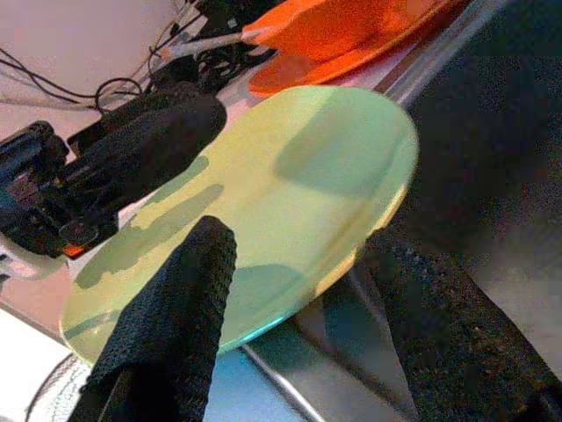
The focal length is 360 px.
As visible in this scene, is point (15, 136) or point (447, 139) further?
point (447, 139)

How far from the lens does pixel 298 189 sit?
197 millimetres

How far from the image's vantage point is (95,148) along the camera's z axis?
140 mm

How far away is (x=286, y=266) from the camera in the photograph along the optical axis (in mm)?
153

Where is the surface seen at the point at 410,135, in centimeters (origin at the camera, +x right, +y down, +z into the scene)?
(5.2, -2.8, 14.1)

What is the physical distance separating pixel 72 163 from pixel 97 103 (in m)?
0.557

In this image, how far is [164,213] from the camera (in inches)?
9.74

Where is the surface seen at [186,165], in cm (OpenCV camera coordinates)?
(-4.3, -1.8, 15.9)

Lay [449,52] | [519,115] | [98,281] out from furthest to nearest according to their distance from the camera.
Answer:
[519,115]
[449,52]
[98,281]

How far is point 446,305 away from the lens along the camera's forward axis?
6.7cm

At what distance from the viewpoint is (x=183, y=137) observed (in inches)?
5.98

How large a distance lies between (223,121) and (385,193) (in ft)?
0.264

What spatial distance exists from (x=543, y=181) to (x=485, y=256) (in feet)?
0.305

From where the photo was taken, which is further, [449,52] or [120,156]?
[449,52]

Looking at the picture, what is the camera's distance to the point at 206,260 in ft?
0.265

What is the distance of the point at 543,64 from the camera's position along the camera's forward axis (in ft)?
0.911

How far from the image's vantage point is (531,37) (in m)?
0.268

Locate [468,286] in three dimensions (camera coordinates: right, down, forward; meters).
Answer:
(0.037, 0.016, 0.070)

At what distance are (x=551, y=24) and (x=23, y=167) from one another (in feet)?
1.174

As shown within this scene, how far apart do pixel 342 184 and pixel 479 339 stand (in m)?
0.115

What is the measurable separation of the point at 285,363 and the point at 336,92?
0.155m

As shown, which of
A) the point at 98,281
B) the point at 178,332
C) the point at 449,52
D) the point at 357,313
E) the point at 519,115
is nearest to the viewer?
the point at 178,332

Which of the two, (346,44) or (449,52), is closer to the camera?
(449,52)
